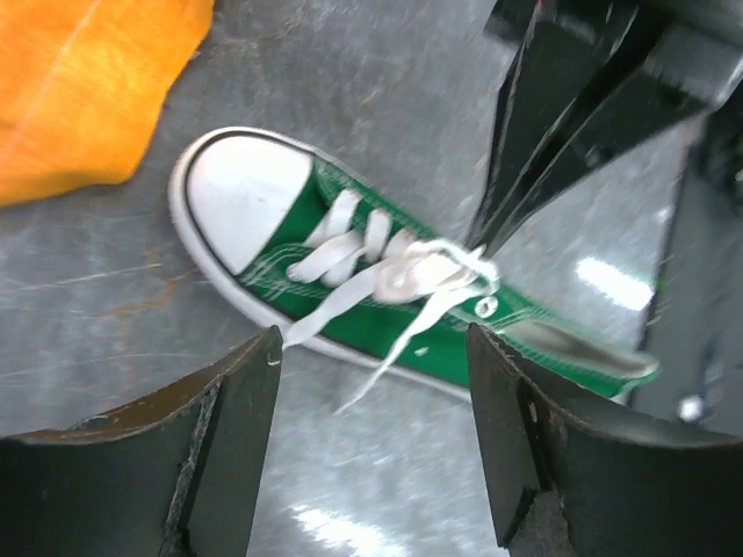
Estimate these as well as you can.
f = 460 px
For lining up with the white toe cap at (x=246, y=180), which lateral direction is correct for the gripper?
Left
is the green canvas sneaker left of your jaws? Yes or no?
Yes
